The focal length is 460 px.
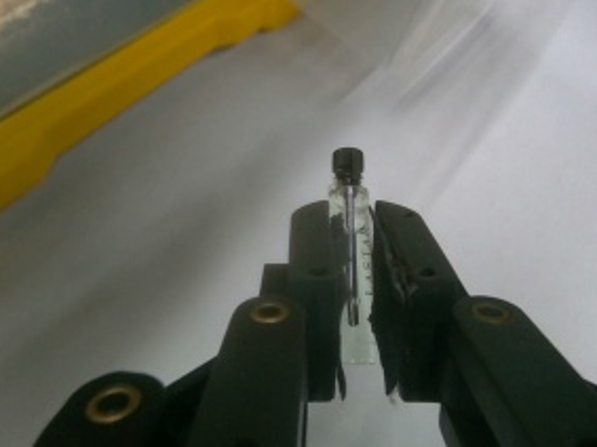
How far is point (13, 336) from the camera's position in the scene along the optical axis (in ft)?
0.45

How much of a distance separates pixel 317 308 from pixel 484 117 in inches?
6.54

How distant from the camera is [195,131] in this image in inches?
6.97

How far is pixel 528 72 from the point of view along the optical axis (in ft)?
0.74

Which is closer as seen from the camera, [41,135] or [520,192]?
[41,135]

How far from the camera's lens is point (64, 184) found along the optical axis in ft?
0.52

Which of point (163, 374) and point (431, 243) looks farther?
point (163, 374)

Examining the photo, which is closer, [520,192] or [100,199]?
[100,199]

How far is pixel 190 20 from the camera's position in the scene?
0.17 meters

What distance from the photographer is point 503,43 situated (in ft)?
0.76

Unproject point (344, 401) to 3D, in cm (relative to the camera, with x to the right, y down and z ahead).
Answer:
(1.5, 5.6, 14.5)

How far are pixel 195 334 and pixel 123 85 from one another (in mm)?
87

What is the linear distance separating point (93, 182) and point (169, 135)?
3.3 centimetres

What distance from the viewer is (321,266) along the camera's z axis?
8.1cm

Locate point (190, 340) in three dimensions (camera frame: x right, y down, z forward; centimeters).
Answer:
(-3.4, 3.7, 14.4)

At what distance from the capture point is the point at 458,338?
0.224ft

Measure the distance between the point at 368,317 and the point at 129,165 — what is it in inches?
4.52

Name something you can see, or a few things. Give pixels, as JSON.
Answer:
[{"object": "small clear glass vial", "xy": [351, 249]}]
